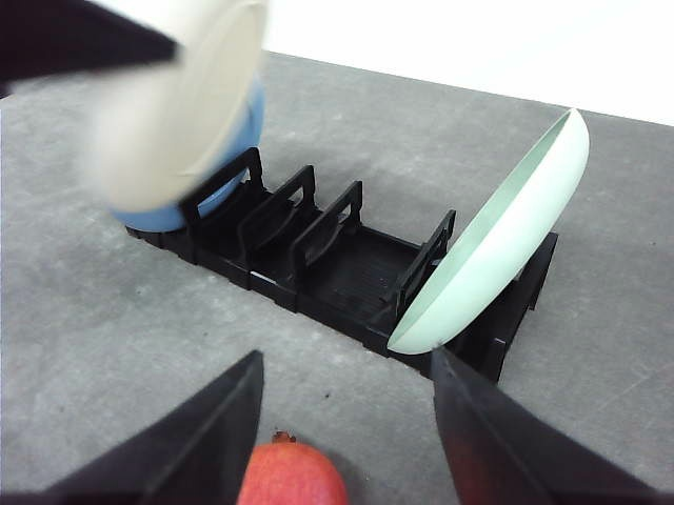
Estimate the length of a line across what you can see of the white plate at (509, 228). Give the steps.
Physical size ≈ 16.7 cm
Edges: (409, 353), (587, 131)
Size in pixels = √((587 − 409)² + (353 − 131)²) = 285 px
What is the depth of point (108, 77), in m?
0.231
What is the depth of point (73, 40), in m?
0.192
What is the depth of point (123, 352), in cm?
40.4
